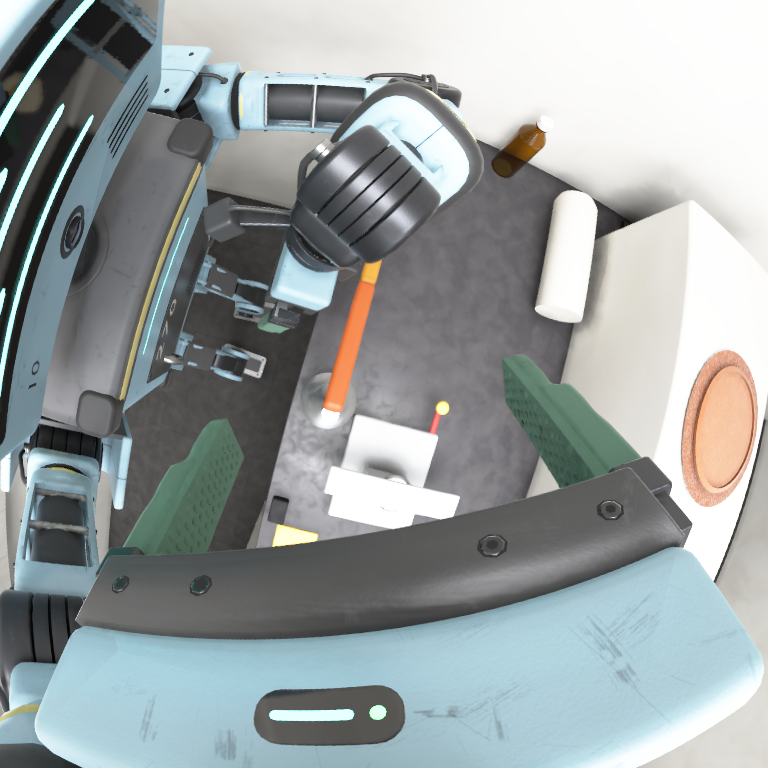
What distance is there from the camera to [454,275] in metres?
0.818

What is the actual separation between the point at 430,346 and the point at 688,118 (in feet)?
2.386

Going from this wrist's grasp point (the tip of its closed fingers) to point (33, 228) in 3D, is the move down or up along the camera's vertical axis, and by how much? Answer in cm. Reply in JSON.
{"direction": "up", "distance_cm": 9.2}

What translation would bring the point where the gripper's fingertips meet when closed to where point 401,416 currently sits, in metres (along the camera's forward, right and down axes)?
(0.660, 0.044, 0.057)

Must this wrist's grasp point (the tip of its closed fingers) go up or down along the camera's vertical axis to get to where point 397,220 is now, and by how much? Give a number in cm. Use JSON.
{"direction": "up", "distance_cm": 10.4}

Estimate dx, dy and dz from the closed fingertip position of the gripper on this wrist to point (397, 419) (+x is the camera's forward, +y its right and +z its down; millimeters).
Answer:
(659, 35, 63)

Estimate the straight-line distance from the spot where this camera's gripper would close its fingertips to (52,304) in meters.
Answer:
0.241

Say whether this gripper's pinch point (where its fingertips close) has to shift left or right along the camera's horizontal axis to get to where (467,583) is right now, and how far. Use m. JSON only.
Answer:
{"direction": "right", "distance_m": 0.019}

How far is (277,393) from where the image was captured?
5.368 ft

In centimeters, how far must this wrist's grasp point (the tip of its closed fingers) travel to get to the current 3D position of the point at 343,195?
12.9

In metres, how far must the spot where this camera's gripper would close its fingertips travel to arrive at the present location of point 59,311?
0.257

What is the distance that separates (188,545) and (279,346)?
159.0cm

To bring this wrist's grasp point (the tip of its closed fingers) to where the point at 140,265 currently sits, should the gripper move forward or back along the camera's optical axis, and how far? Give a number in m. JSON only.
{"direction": "forward", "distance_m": 0.166}

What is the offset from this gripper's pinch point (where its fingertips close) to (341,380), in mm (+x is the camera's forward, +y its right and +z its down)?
(395, -52, -15)

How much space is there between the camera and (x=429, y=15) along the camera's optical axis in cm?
46.9

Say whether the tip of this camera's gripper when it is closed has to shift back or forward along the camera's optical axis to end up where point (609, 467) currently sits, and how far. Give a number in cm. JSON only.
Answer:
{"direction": "back", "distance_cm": 7.3}

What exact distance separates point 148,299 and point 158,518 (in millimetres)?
330

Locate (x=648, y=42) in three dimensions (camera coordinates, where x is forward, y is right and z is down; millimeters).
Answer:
(351, 420, -543)

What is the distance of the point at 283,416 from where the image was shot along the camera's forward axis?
1.644 m

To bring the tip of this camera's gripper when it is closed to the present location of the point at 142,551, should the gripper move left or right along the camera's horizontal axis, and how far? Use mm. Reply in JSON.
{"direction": "left", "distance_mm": 57}
